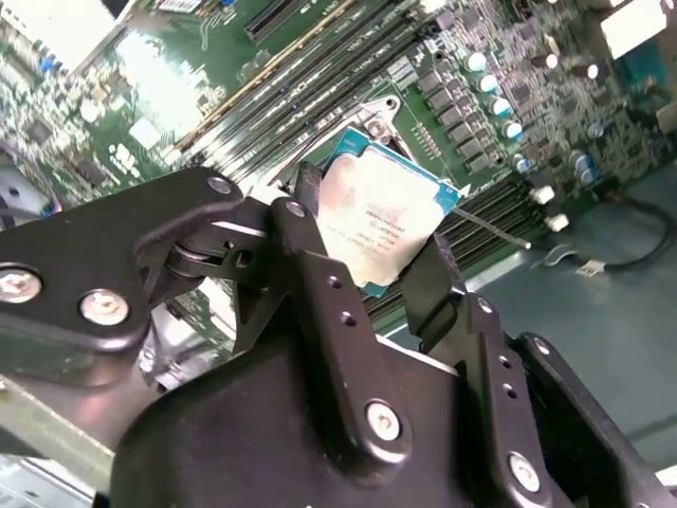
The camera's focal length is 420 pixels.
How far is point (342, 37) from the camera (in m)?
0.203
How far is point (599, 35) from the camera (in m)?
0.185
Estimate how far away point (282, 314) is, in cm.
9.2
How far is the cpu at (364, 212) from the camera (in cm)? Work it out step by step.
Actual size ≈ 4.4 cm
Opposite edges: (319, 186), (423, 246)
Size in pixels = √((423 − 319)² + (246 − 186)²) = 120 px
Depth = focal length × actual size / size in pixels = 420 × 4.4 / 120 = 15.4 cm
